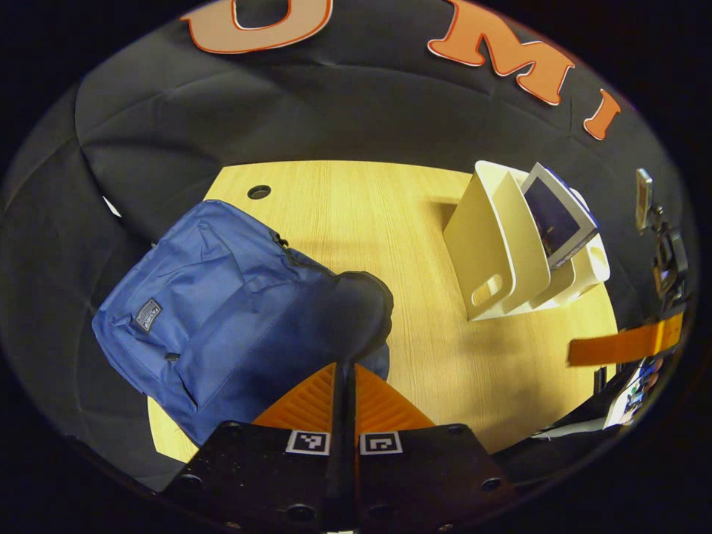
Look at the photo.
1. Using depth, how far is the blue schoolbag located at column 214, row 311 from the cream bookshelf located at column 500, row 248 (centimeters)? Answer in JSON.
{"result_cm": 39.4}
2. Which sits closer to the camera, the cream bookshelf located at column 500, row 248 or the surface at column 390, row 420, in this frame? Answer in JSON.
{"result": "surface at column 390, row 420"}
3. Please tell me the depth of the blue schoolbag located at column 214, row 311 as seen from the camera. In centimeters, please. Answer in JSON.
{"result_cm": 25.5}
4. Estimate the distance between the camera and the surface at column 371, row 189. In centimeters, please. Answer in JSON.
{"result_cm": 54.3}
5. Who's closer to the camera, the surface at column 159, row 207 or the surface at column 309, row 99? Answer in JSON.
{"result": "surface at column 309, row 99"}
